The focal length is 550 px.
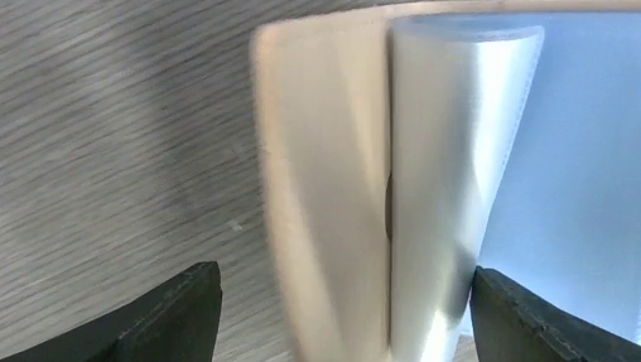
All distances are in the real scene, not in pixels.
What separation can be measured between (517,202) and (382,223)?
0.03 m

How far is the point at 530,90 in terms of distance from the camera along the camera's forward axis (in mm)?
123

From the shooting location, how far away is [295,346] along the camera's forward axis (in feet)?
0.33

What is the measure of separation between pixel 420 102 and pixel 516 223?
0.04m

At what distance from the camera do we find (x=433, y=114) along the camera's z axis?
12.0 centimetres

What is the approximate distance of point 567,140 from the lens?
12.2 cm

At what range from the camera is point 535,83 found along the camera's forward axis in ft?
0.40

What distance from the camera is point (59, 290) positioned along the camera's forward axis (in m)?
0.16

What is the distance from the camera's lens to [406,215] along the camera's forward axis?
0.13 meters

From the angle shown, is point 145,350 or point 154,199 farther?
point 154,199

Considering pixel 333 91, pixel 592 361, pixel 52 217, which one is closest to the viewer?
pixel 592 361

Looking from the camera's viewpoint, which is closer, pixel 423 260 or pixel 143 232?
pixel 423 260

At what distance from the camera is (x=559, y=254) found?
131 mm

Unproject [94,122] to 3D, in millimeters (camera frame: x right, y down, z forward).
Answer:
(-59, -15, 147)

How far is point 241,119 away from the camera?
0.15 meters

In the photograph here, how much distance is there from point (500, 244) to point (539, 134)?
0.03 metres

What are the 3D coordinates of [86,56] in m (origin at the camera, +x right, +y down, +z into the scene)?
(-0.058, -0.031, 0.142)

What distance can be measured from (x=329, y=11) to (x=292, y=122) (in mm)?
65

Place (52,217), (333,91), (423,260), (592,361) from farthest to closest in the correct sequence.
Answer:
1. (52,217)
2. (423,260)
3. (333,91)
4. (592,361)

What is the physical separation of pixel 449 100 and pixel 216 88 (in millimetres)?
64

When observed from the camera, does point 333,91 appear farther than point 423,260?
No

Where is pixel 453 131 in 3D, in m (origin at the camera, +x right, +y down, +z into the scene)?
(0.030, -0.011, 0.120)
